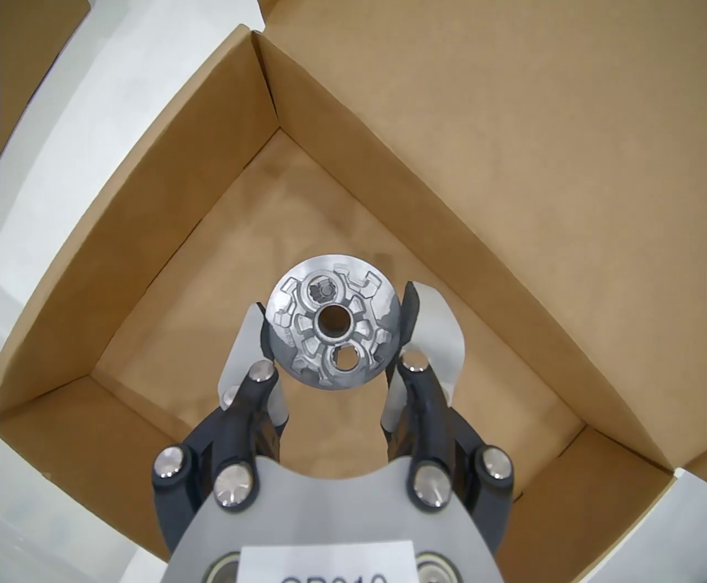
- width of the round cast-metal disc in scene: 54 millimetres
